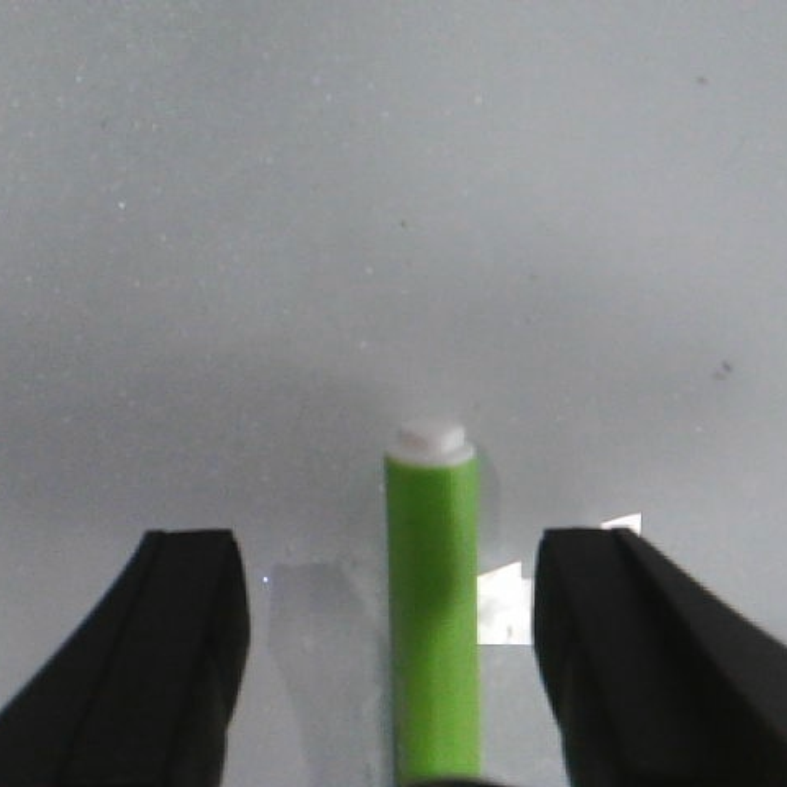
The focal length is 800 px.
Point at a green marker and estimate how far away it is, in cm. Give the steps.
Pixel: (432, 463)
Opposite edges: (390, 603), (477, 602)
Size in the image = √((477 - 390)² + (603 - 602)²) = 87 px
True size ≈ 1.6 cm
Depth = focal length · true size / size in the image = 800 · 1.6 / 87 = 14.7 cm
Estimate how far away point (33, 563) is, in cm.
15.3
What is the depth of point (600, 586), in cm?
9.8
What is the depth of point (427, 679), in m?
0.15
